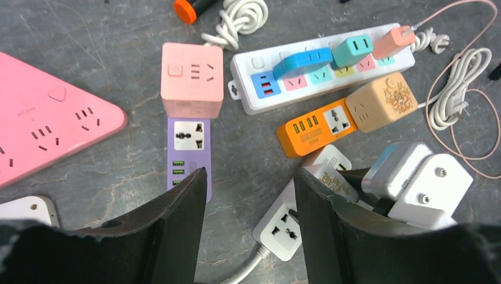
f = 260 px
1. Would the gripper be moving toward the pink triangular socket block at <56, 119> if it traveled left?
Yes.
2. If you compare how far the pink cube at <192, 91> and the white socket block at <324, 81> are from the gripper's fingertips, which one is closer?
The pink cube.
